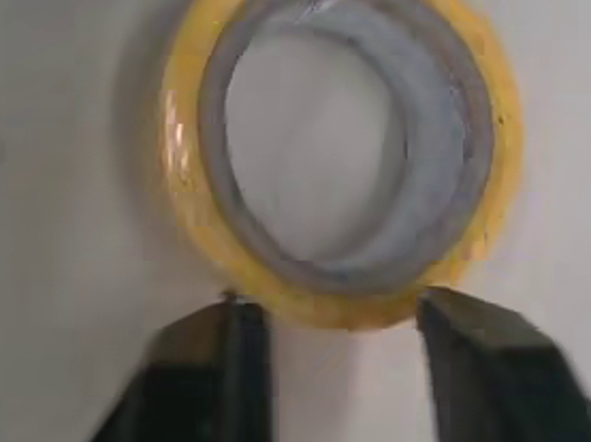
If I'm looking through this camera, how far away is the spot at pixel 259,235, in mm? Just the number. 109
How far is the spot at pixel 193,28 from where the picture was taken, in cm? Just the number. 10.5
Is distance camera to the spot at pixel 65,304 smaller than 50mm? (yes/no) No.
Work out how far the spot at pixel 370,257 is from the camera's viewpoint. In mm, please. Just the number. 118
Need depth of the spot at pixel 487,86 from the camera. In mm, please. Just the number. 117
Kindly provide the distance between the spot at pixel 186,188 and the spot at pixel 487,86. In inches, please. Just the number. 1.8
